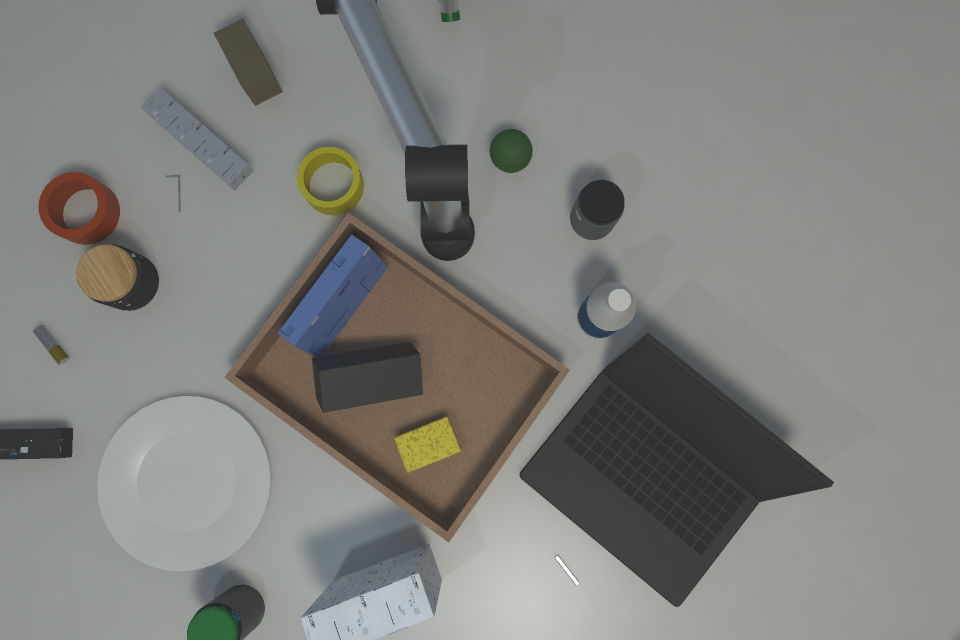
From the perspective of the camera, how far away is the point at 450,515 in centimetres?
122.5

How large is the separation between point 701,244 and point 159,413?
0.873 m

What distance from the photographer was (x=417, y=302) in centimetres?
126.3

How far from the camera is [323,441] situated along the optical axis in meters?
1.166

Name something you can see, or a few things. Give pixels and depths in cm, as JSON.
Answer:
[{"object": "jar", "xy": [117, 277], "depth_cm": 117.4}]

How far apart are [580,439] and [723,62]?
2.126ft

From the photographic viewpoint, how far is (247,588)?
119.3 cm

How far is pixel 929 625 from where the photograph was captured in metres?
1.212

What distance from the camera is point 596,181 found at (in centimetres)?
118.1

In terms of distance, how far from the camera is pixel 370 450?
1236mm

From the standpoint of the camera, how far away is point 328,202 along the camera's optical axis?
1.235 m

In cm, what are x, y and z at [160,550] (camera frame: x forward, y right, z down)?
(120.9, -47.4, 34.2)

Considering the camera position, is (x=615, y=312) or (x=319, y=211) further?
(x=319, y=211)

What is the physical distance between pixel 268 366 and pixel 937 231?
1.066 meters

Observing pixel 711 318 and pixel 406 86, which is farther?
pixel 711 318

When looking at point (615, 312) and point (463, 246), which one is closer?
point (615, 312)

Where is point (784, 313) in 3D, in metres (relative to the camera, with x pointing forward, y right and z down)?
(1.267, 0.473, -0.010)

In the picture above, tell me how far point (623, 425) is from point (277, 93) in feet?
2.472
